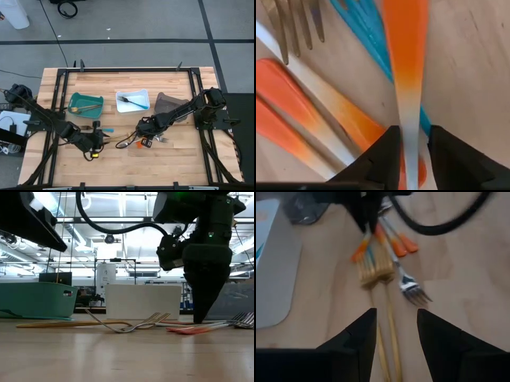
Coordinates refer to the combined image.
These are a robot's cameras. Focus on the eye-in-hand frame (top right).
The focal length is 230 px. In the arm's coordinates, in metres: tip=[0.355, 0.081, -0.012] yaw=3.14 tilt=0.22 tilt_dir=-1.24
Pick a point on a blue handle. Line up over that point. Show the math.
Blue handle: at (362, 25)
Where the gripper would land: (418, 133)
Error right in the picture ≈ -0.025 m
Error up in the picture ≈ 0.049 m
Picture right, in the arm's axes = (cos(yaw), sin(yaw)) = (cos(3.14), sin(3.14)) = (-1.000, 0.002)
Picture up, in the arm's axes = (-sin(yaw), cos(yaw)) = (-0.002, -1.000)
Move = error right × picture right + error up × picture up = -0.025 × (-1.000, 0.002) + 0.049 × (-0.002, -1.000) = (0.025, -0.049) m
Goal = tip + move = (0.355, 0.081) + (0.025, -0.049) = (0.380, 0.032) m
Length of the move = √(0.025² + (-0.049)²) = 0.055 m
Lined up already (within 0.02 m)? 0.055 ≥ 0.02, so no
